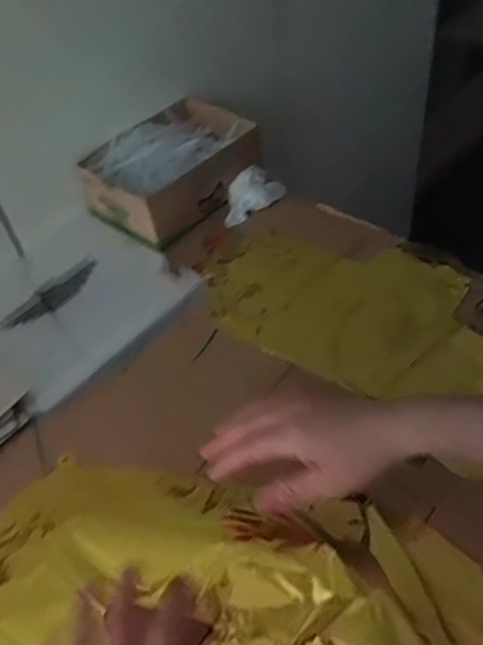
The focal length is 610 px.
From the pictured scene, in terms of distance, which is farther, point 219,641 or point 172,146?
point 172,146

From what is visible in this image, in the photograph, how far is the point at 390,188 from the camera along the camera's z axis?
4.517ft

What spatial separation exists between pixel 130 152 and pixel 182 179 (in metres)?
0.070

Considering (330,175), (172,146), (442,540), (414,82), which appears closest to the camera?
(442,540)

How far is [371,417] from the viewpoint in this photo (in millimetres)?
417

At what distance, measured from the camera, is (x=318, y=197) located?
138.9cm

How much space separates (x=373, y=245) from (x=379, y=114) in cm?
68.6

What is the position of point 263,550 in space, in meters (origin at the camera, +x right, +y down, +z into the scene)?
(0.017, 0.169, 0.466)

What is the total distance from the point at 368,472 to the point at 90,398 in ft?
0.887

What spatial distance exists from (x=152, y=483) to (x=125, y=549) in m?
0.054

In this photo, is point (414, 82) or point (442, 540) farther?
point (414, 82)

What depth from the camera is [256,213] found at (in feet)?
2.336

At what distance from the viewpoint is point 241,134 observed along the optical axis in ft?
2.358

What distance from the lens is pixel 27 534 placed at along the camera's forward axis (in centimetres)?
48.4

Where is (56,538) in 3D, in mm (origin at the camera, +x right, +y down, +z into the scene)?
(-141, 164, 482)

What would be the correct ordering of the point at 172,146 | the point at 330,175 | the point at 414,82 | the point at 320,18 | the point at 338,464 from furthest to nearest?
1. the point at 330,175
2. the point at 414,82
3. the point at 320,18
4. the point at 172,146
5. the point at 338,464

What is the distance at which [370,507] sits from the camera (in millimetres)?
476

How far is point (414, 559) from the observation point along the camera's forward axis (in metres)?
0.451

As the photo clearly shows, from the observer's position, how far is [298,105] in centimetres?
123.1

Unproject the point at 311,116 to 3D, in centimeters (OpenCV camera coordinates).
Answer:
(14.7, -43.1, 125.0)

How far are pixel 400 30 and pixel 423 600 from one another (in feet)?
3.408

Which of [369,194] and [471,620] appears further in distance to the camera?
[369,194]

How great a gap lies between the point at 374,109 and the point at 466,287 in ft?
2.443
